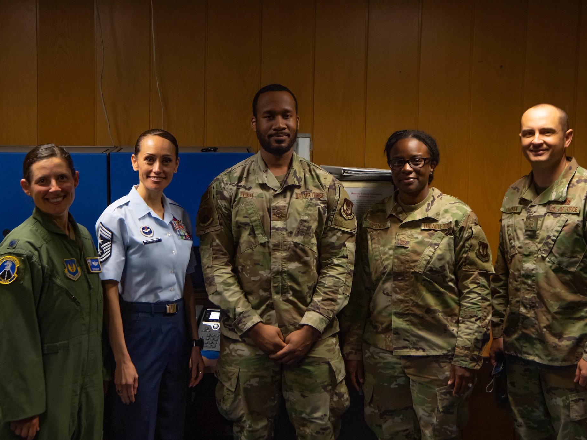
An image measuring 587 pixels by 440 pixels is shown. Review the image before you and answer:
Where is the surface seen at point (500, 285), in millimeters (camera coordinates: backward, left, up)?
(-1908, -860, -274)

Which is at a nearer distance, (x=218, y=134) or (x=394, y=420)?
(x=394, y=420)

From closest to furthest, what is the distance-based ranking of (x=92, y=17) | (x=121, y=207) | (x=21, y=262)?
1. (x=21, y=262)
2. (x=121, y=207)
3. (x=92, y=17)

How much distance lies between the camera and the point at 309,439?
5.30ft

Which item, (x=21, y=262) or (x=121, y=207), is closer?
(x=21, y=262)

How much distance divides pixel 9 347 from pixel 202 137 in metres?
1.49

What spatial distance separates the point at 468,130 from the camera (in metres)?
2.58

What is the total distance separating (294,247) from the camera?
1650mm

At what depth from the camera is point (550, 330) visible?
172 cm

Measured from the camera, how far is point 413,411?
1767 millimetres

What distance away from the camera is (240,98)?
2466 mm

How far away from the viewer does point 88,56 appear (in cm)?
236

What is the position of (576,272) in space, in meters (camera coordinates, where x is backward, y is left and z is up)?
(-1.71, -1.06, -0.20)

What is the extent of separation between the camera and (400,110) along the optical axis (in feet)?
8.37

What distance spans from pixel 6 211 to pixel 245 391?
4.11 ft

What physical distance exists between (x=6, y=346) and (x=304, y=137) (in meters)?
1.52

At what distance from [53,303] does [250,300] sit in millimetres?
634

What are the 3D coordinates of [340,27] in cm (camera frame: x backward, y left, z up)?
(-248, -26, 104)

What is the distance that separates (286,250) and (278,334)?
0.30 meters

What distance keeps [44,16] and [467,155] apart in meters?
2.36

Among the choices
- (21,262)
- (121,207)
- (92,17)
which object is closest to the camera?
(21,262)

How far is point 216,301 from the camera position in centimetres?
162

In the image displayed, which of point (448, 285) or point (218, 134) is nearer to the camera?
point (448, 285)
